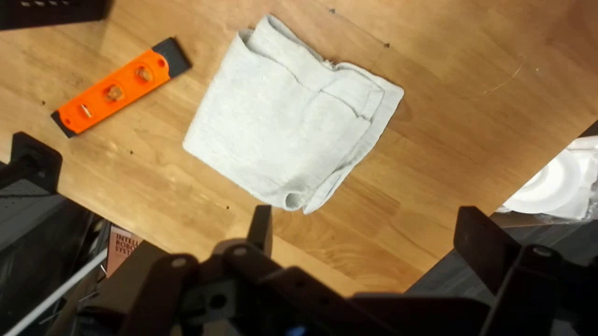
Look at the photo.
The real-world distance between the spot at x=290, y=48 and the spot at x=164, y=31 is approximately 0.16 m.
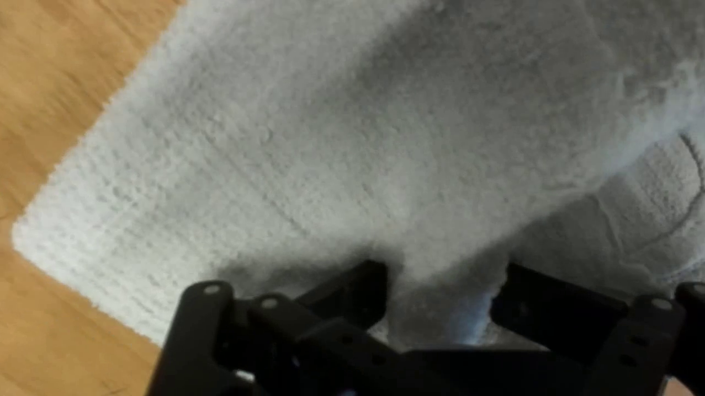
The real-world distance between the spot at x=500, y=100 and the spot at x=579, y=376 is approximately 0.07 m.
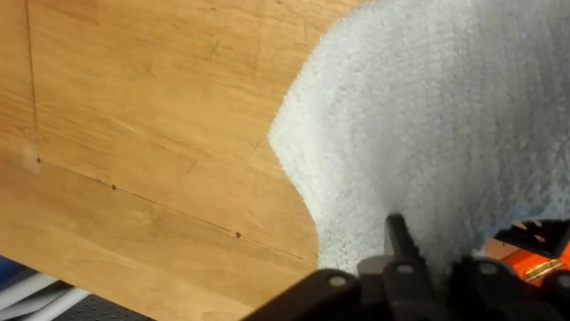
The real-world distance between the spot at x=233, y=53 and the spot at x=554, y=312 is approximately 0.34 m.
